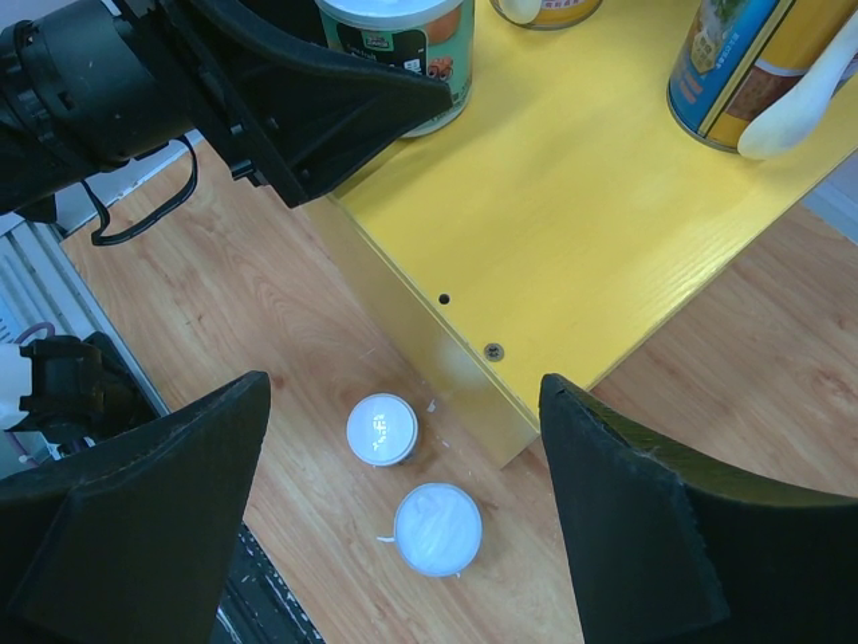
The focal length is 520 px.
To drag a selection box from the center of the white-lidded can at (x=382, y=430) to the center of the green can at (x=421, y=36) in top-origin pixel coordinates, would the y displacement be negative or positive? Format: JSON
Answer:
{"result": "negative"}
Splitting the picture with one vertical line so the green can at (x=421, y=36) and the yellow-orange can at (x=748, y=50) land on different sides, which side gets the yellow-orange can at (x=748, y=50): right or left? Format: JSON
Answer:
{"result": "right"}
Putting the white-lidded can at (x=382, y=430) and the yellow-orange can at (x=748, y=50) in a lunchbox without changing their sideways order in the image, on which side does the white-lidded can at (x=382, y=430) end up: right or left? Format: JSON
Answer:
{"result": "left"}
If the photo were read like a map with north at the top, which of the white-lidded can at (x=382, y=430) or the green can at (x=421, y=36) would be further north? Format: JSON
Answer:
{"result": "the green can"}
